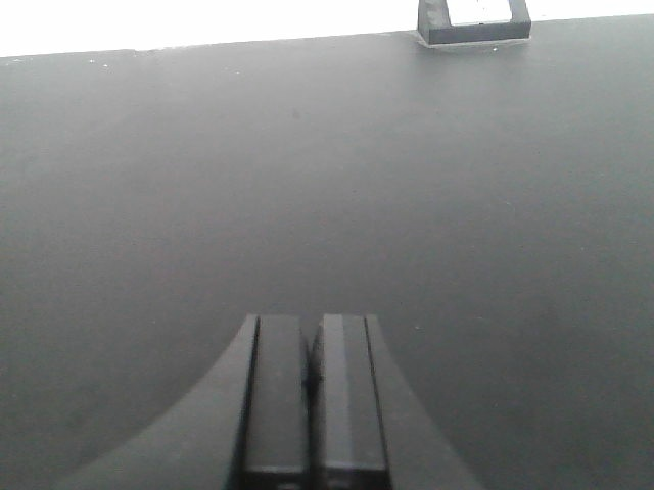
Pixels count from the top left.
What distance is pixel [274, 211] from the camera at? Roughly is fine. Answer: Depth: 16 in.
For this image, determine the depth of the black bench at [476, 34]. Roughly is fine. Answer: It's 30 in away.
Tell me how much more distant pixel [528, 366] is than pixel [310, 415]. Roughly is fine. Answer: 7 in farther.
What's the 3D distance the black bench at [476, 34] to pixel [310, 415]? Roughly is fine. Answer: About 31 in, straight-line.
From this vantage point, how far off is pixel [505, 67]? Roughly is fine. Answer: Depth: 26 in.
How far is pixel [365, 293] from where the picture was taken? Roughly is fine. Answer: Somewhere near 13 in.
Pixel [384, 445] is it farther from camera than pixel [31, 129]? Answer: nope
